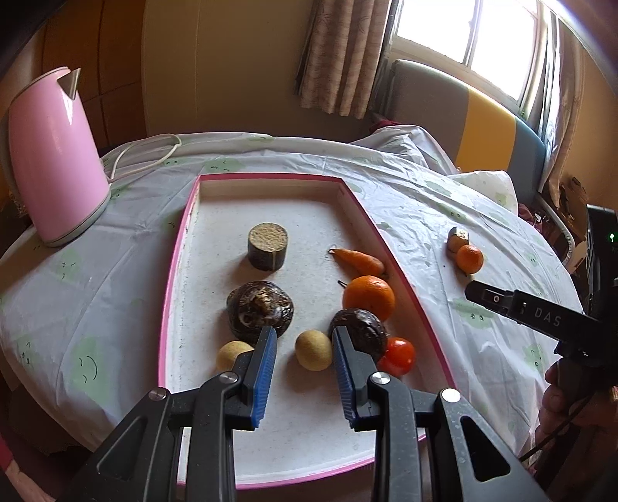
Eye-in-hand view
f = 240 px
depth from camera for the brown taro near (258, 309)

6.1 in.

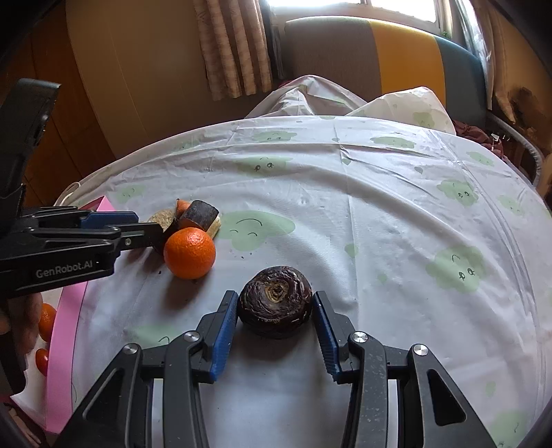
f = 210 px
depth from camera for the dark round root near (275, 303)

4.3 in.

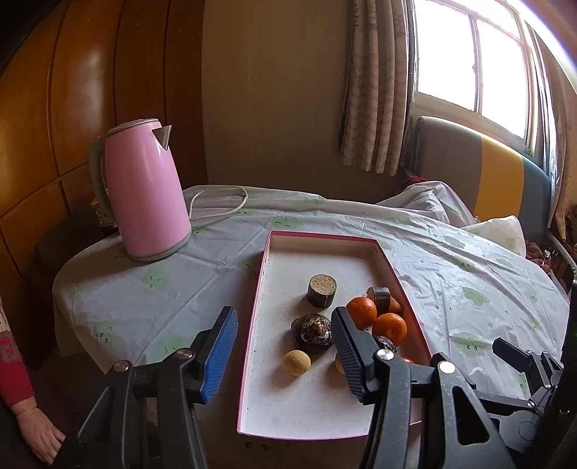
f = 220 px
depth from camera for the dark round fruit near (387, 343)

7.4 in.

